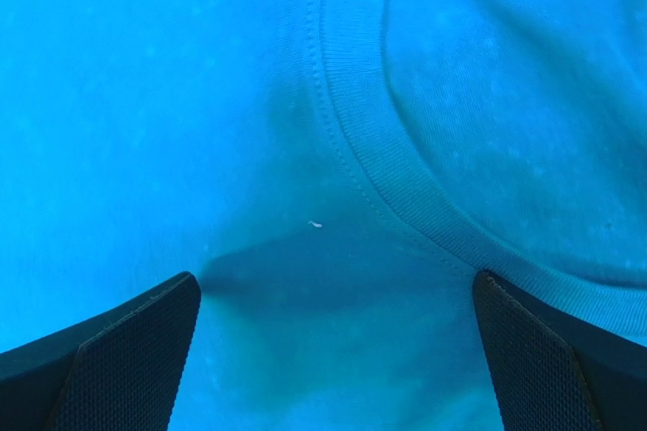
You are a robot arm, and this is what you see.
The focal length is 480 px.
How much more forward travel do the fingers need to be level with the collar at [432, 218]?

0.5 in

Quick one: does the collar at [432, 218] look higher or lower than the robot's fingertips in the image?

higher

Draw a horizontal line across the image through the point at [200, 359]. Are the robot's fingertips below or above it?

above

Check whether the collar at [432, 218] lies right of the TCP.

yes

